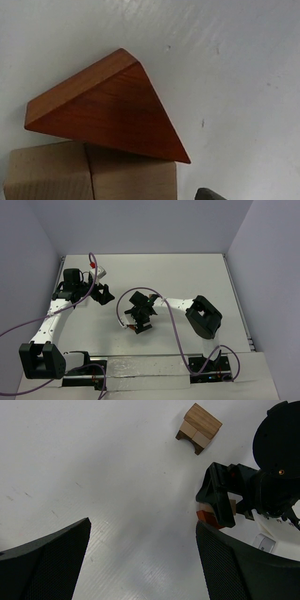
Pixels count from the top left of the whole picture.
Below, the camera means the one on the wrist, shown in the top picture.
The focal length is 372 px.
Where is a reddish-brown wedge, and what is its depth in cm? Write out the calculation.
Position in the image: (109, 110)
Opposite edges: (105, 146), (126, 51)
Apparent size = √((126 − 105)² + (146 − 51)²) = 97 px
Actual size ≈ 3.3 cm
Distance from the camera = focal length × actual size ÷ apparent size = 372 × 3.3 ÷ 97 = 12.7 cm
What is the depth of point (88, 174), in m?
0.125
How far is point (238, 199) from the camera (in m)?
0.175
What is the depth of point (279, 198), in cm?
17.8
